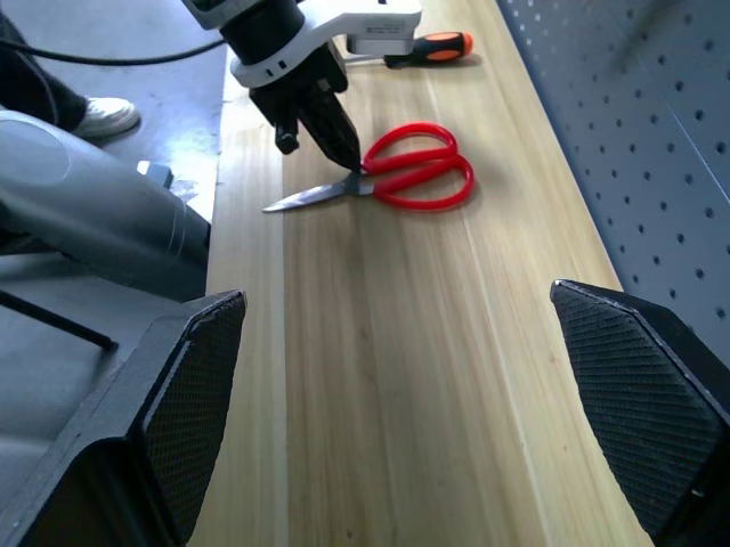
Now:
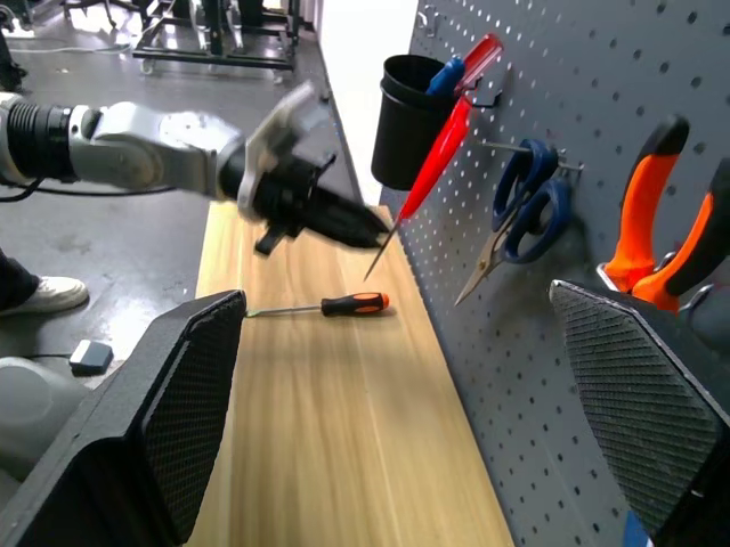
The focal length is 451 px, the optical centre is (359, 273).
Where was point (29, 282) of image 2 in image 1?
[76, 102]
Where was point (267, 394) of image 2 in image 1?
[321, 155]
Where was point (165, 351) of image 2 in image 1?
on the gripper
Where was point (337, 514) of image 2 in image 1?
[410, 279]
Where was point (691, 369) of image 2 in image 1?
on the gripper
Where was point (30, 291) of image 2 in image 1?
[80, 112]
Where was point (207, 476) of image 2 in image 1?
on the gripper
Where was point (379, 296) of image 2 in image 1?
[459, 36]
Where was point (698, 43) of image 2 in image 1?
out of view
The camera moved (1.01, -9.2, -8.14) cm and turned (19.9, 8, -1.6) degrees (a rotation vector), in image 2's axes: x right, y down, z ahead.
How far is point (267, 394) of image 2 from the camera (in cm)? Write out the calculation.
Match in image 1: (321, 155)
Lens distortion: small
With the camera's turn undone = (321, 155) rotated by (-19.9, -8, 1.6) degrees = (259, 312)
Parallax in y = 312 - 394 = -82 px
Pixels from centre = 312 - 273 = 39 px
Depth = (focal length × move down - pixels from centre × move ahead) / parallax = (451 × (-9.2) - 39 × (-8.14)) / (-82) = (-4149.2 - (-317.46)) / (-82) = -3831.74 / (-82) = 46.7 cm
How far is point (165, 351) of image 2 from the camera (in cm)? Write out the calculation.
Match in image 1: it moves with the camera, so can't triangulate
Depth ≈ 7.0 cm
